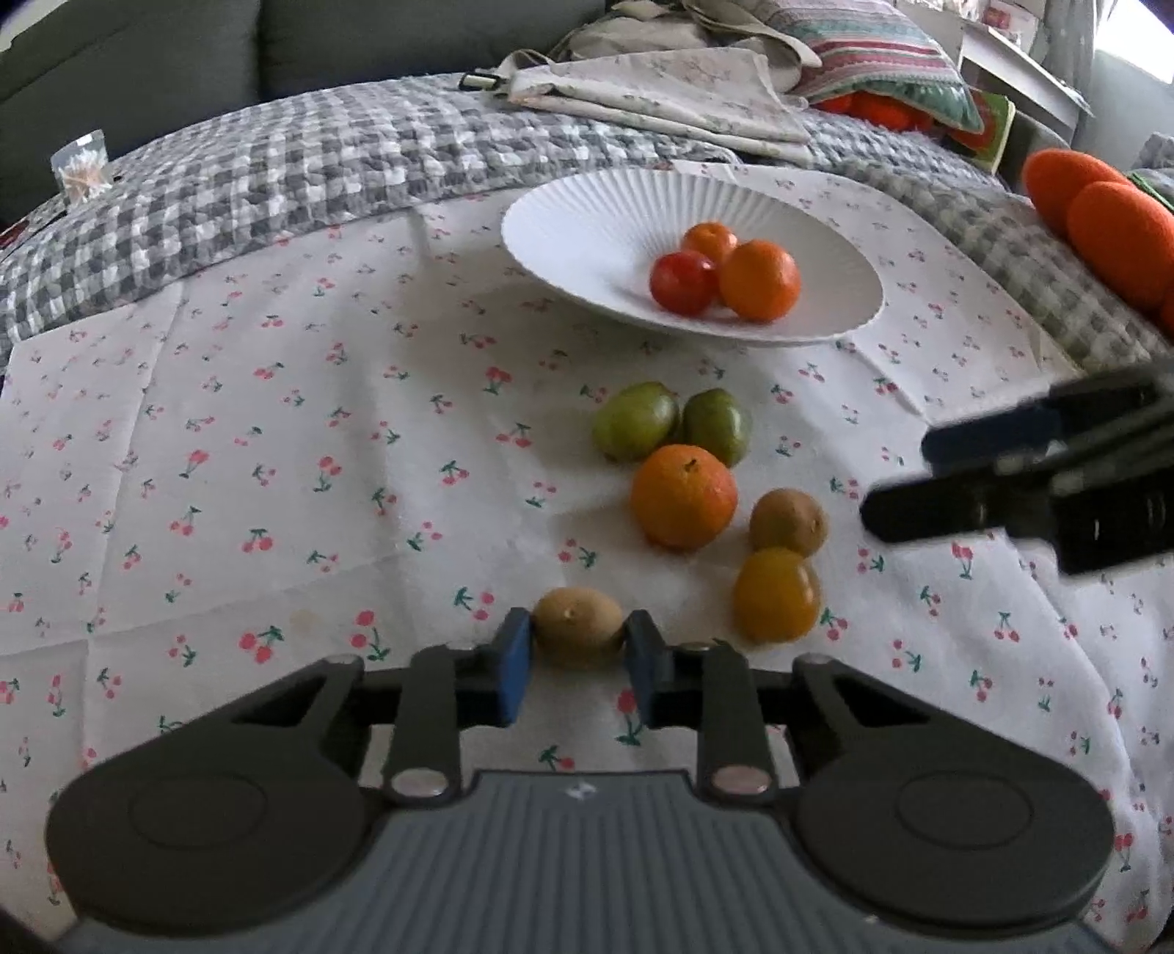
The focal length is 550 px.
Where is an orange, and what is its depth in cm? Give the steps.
Position in the image: (682, 501)
Opposite edges: (645, 460), (718, 534)
Size in pixels = √((718 - 645)² + (534 - 460)²) = 104 px
Real size ≈ 3.6 cm
Distance from the camera = focal length × real size / size in pixels = 550 × 3.6 / 104 = 19.0 cm
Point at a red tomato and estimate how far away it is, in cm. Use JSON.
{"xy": [682, 282], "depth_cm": 25.8}
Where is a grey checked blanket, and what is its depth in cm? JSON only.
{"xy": [234, 183], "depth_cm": 31.6}
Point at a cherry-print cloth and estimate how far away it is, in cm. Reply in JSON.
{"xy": [332, 442], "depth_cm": 22.1}
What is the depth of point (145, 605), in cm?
16.4
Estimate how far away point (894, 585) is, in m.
0.18
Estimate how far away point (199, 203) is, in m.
0.31
